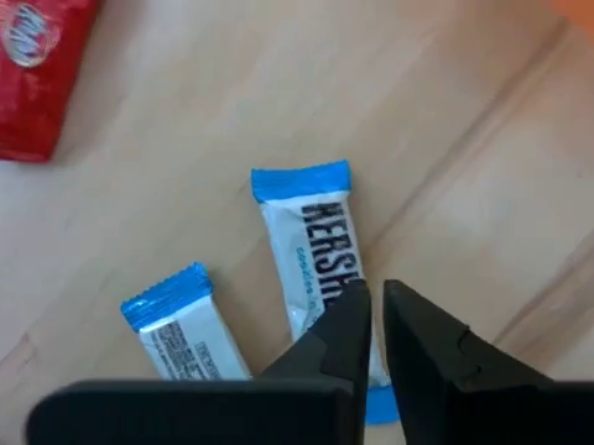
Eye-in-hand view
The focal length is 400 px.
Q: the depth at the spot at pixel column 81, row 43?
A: ~0.159 meters
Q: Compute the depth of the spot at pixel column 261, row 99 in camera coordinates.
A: ~0.150 meters
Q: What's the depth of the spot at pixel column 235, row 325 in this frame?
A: ~0.151 meters
